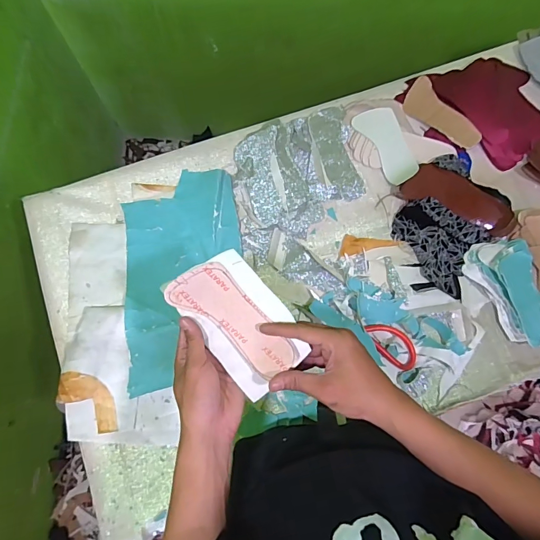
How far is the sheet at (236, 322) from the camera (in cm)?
44.4
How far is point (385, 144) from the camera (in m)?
0.72
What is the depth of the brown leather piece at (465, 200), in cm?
70.5
